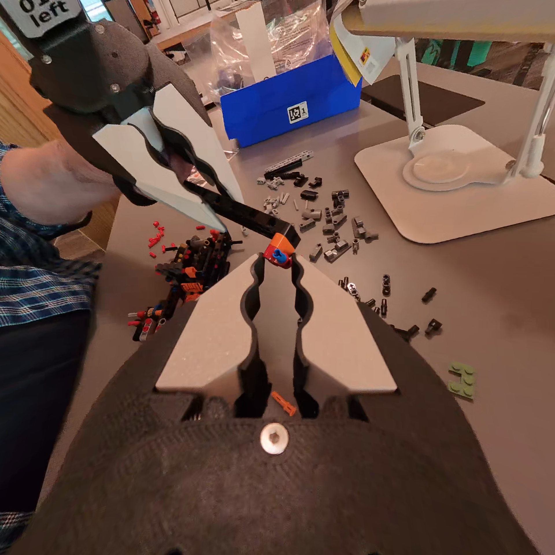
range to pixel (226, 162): 6.6 inches.
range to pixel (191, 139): 6.5 inches.
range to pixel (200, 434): 2.0 inches.
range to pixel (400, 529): 1.5 inches.
